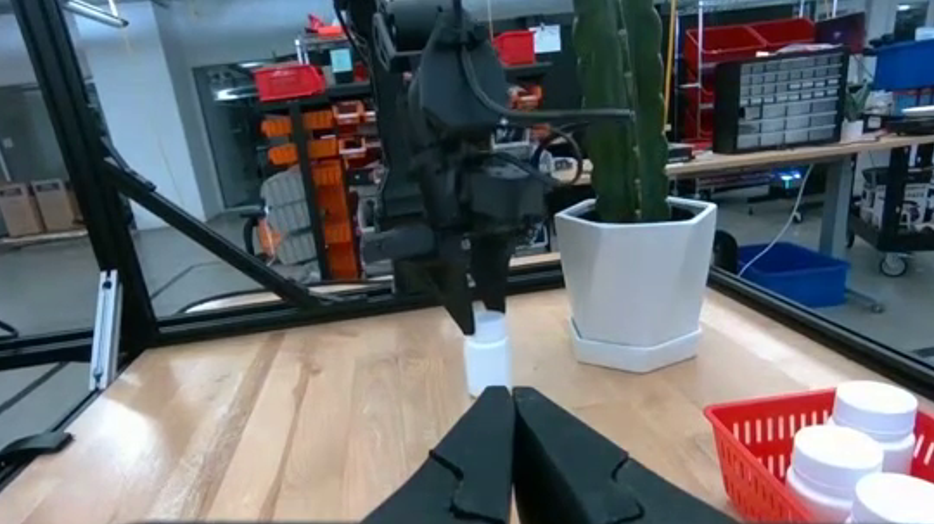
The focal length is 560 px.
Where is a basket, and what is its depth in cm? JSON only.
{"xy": [754, 424], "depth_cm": 32.4}
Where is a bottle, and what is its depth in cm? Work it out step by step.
Location: (836, 453)
Endpoints: (801, 502), (853, 431)
Apparent span = sqrt((853 - 801)^2 + (502 - 431)^2) = 88 px
Real span ≈ 4.3 cm
Depth = focal length * real span / apparent span = 560 * 4.3 / 88 = 27.4 cm
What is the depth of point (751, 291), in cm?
63.1
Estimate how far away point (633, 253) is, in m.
0.469
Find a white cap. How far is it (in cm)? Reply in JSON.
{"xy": [896, 500], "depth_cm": 22.8}
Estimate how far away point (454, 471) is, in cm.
6.9
